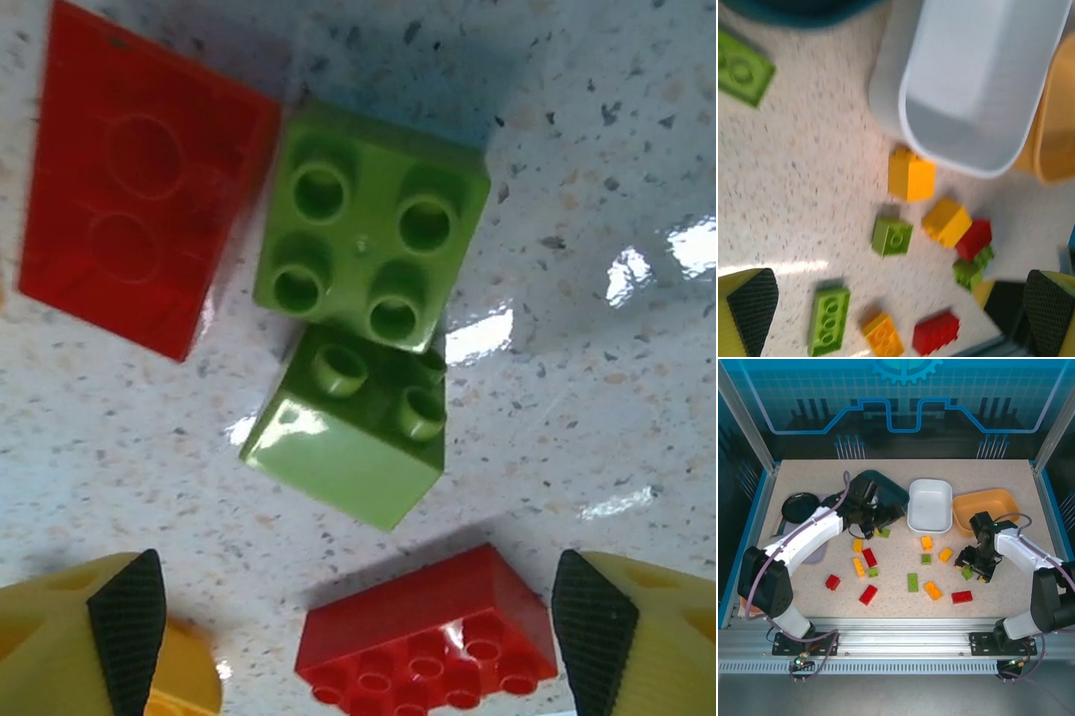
The lateral offset of the red brick @ (429,642) from the gripper fingertips is 0.019 m to the right.
The photo places the red brick @ (429,642) at a depth of 0.146 m.
Looking through the wrist camera, the vertical separation between the gripper's forward line and the red brick @ (429,642) is 0.055 m down.
